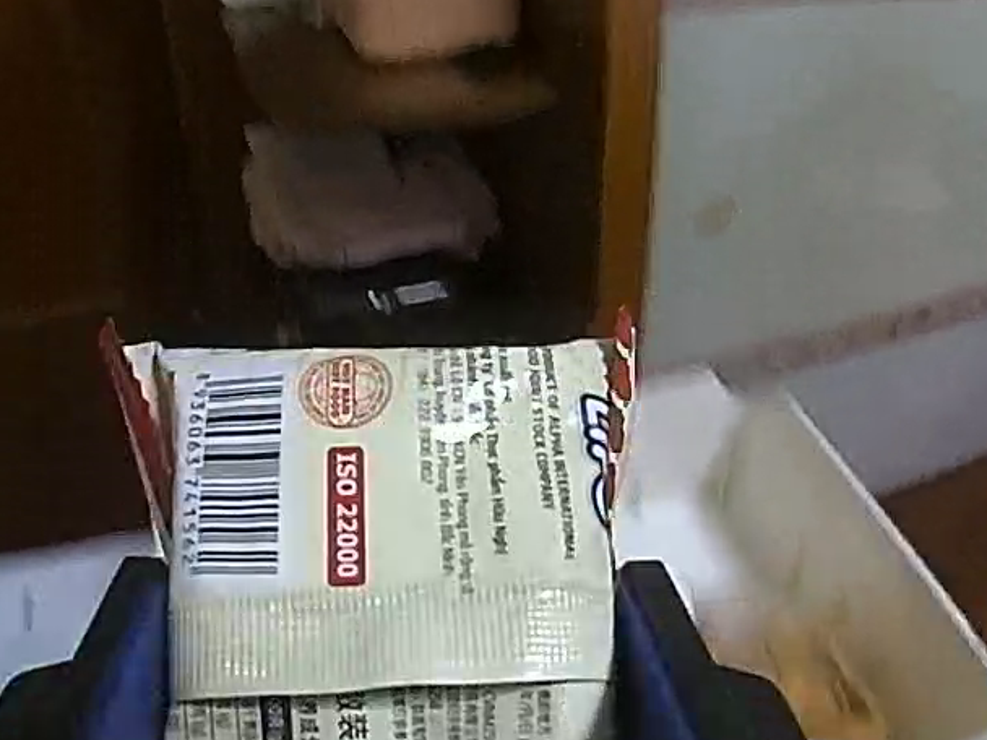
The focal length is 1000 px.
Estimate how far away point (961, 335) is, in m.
1.235
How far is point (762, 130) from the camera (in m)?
0.962
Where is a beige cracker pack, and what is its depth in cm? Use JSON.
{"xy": [380, 524], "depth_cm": 11.0}
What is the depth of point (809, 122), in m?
0.971
